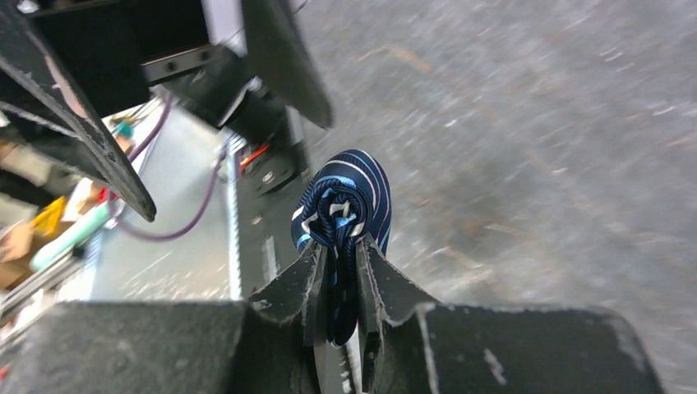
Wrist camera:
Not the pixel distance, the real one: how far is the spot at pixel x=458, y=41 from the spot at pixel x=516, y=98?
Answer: My estimate is 10.3 cm.
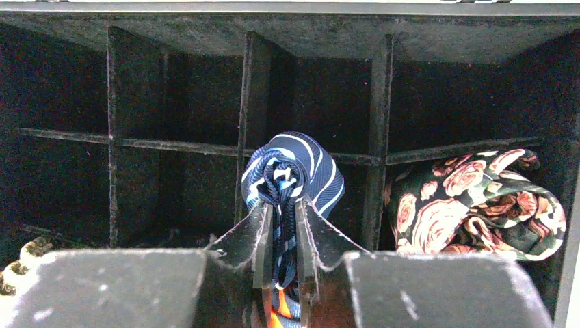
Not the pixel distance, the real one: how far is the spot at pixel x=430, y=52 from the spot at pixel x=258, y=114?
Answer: My estimate is 12.0 cm.
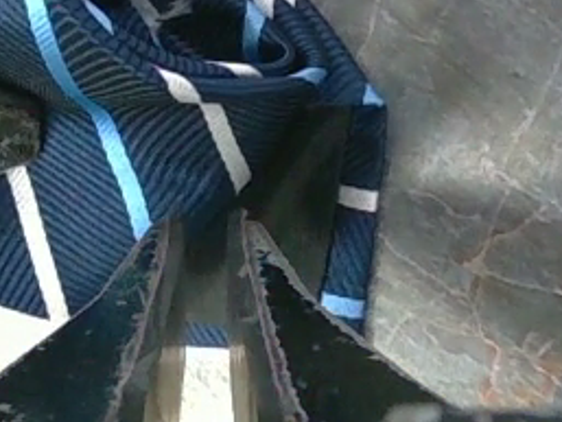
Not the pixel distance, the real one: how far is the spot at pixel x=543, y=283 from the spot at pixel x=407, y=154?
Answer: My estimate is 2.8 cm.
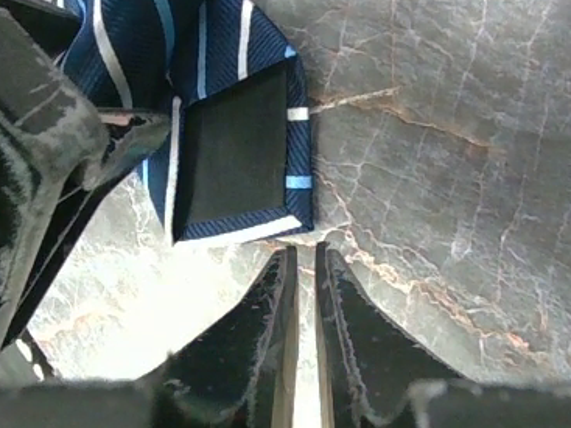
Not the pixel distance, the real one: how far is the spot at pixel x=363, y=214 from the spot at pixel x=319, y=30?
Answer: My estimate is 5.0 cm.
